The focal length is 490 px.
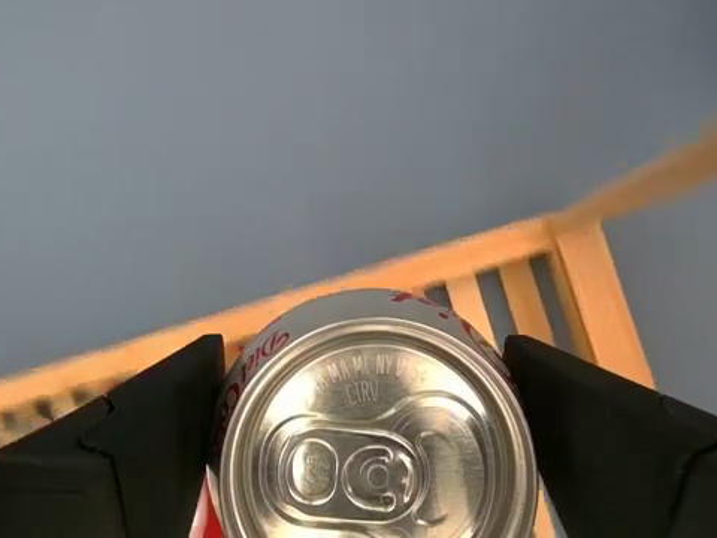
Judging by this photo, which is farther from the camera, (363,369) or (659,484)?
(363,369)

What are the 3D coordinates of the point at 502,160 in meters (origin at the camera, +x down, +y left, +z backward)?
(-0.059, -0.078, -0.270)

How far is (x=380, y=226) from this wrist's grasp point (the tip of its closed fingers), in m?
0.17

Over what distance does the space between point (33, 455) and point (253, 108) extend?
10.77 inches

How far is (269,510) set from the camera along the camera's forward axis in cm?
8.5

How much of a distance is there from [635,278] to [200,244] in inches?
9.48

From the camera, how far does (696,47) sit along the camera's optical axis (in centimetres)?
26.1

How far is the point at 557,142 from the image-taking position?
0.27 meters

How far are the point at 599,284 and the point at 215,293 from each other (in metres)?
0.20

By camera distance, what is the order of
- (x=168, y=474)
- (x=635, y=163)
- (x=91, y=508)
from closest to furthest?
(x=91, y=508) < (x=168, y=474) < (x=635, y=163)

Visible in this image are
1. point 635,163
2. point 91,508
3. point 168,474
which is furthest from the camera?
point 635,163

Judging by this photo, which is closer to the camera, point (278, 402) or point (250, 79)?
point (278, 402)

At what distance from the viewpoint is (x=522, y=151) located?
10.60 inches

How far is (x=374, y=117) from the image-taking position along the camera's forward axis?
11.19 inches

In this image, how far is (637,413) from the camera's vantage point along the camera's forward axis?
0.07 m

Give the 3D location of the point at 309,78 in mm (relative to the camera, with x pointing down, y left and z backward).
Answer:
(-116, 30, -293)

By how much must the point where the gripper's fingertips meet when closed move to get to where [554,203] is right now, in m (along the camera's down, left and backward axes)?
(-0.054, -0.102, -0.154)

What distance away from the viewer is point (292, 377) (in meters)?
0.09

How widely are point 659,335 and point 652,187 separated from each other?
0.14m

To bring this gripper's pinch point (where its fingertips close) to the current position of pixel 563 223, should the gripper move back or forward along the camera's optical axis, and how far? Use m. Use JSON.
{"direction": "forward", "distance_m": 0.114}

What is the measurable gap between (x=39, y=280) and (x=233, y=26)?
21.2 cm

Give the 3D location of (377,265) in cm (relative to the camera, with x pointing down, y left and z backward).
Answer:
(-0.2, -1.0, -27.4)

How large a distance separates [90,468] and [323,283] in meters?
0.22

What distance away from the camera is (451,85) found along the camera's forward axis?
0.28m

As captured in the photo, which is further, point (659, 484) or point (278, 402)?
point (278, 402)

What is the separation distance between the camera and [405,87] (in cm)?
28.3

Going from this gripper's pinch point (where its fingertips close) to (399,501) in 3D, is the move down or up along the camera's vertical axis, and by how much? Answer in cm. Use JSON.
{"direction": "down", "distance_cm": 2.1}
